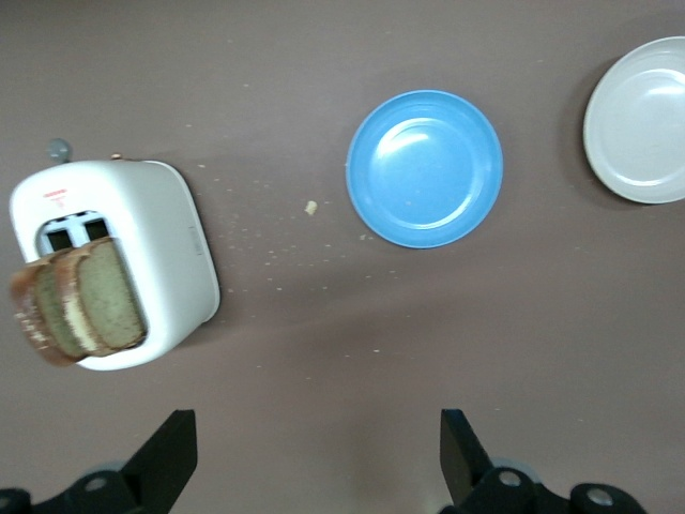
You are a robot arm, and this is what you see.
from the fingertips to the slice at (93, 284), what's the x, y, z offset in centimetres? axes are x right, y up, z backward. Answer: (-22.4, 4.1, -21.8)
